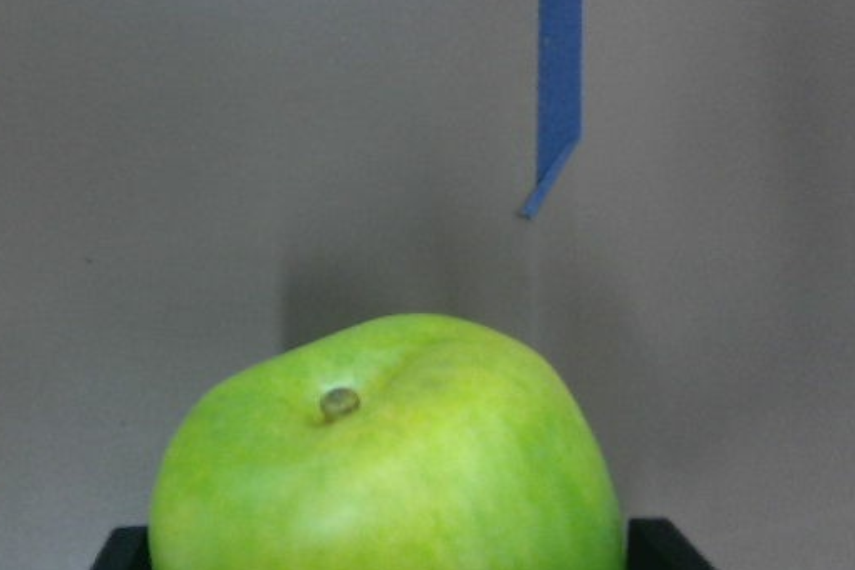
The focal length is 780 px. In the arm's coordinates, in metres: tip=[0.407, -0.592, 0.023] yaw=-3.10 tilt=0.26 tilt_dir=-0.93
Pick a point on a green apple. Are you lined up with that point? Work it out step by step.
Green apple: at (389, 492)
Spot straight below the gripper: (385, 539)
Offset right in the picture ≈ 0.005 m
Offset up in the picture ≈ 0.019 m
Picture right, in the arm's axes = (cos(yaw), sin(yaw)) = (cos(-3.10), sin(-3.10)) = (-0.999, -0.042)
Picture up, in the arm's axes = (-sin(yaw), cos(yaw)) = (0.042, -0.999)
Move = offset right · picture right + offset up · picture up = 0.005 · (-0.999, -0.042) + 0.019 · (0.042, -0.999) = (-0.004, -0.019) m
Goal = tip + move = (0.407, -0.592) + (-0.004, -0.019) = (0.403, -0.611) m
Length of the move = √((-0.004)² + (-0.019)²) = 0.019 m
Lined up (within 0.02 m)? 0.019 < 0.02, so yes
